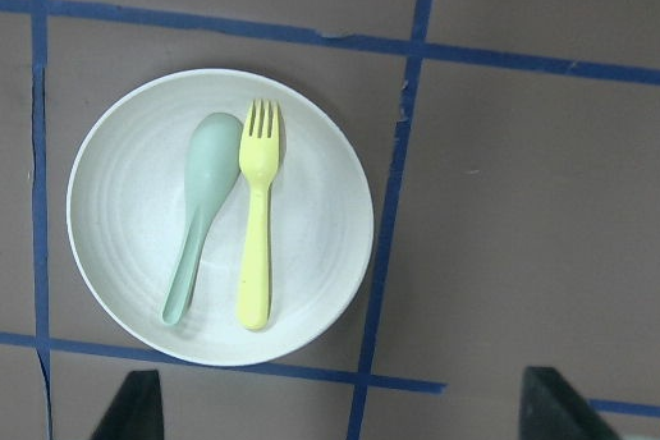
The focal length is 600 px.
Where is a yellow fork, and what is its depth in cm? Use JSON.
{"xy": [259, 152], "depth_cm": 38.0}
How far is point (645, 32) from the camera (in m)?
0.37
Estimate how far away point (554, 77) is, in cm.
38.0
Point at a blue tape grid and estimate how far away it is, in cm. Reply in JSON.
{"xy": [44, 8], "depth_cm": 37.5}
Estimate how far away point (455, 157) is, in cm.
39.7
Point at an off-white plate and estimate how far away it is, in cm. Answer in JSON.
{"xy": [125, 187], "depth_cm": 40.4}
